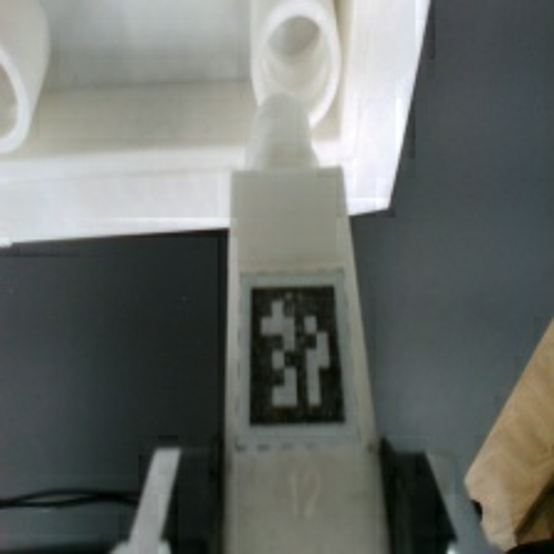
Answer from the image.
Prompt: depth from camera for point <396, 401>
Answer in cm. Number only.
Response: 33.5

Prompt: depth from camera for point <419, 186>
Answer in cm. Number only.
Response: 22.2

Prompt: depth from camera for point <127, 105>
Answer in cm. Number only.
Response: 17.2

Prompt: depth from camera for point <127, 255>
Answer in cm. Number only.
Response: 23.0

